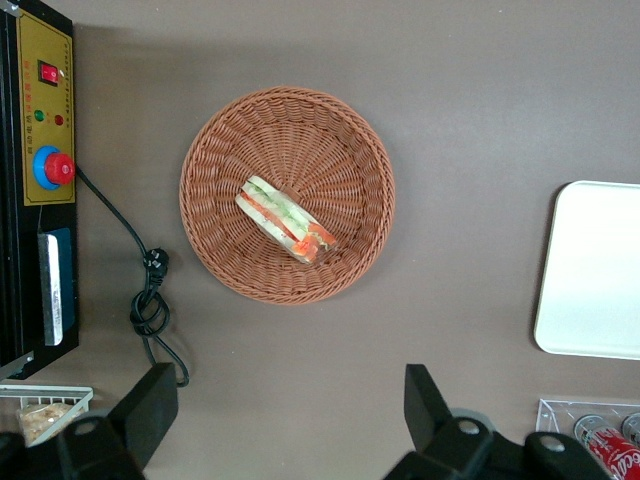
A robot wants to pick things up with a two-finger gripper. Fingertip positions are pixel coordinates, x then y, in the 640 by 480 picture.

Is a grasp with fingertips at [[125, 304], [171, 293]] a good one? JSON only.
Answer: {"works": true}

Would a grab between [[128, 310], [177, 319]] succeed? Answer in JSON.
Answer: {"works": true}

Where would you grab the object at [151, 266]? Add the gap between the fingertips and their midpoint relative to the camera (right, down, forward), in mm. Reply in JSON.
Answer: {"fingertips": [[128, 304], [176, 304]], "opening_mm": 77, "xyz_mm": [-266, 92, 604]}

